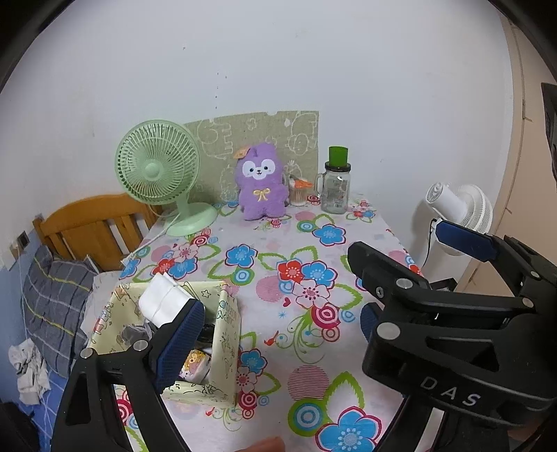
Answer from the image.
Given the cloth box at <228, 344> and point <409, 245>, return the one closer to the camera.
the cloth box at <228, 344>
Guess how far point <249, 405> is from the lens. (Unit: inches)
8.8 in
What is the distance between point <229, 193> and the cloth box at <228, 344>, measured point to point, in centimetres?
55.4 cm
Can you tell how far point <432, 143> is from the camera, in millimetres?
599 mm
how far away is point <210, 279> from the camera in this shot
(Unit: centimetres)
42.0 cm
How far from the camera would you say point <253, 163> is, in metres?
0.567 m
